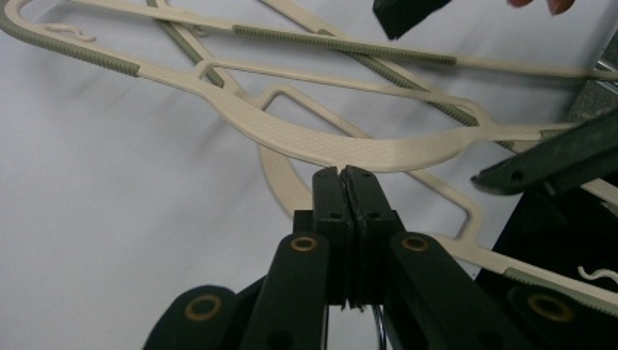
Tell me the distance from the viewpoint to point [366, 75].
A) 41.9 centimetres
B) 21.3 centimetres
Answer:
B) 21.3 centimetres
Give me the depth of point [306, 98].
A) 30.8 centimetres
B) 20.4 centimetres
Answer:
B) 20.4 centimetres
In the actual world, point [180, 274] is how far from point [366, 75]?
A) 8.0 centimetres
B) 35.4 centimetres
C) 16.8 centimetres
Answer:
C) 16.8 centimetres
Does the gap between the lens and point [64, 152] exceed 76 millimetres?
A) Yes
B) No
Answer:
A) Yes
